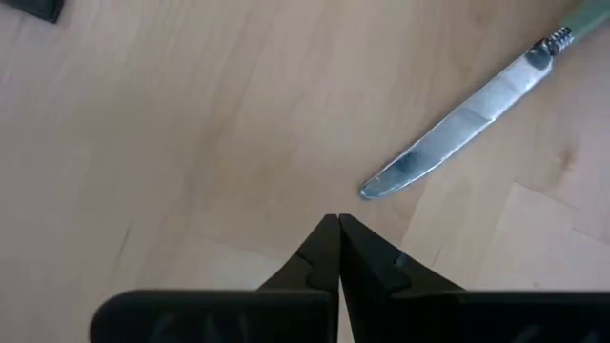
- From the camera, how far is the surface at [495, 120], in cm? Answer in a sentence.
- In this image, the depth of the surface at [495, 120] is roughly 14.9 cm.
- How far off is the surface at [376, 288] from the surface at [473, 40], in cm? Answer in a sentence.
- The vector from the surface at [473, 40] to the surface at [376, 288] has a length of 13.3 cm.
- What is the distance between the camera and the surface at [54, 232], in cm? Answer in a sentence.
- Looking through the camera, the surface at [54, 232] is about 11.5 cm away.
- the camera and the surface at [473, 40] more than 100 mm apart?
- yes
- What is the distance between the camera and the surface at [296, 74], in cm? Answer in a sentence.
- Measured from the camera, the surface at [296, 74] is 12.8 cm away.
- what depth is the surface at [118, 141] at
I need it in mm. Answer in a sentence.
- The z-distance from the camera to the surface at [118, 141] is 117 mm.
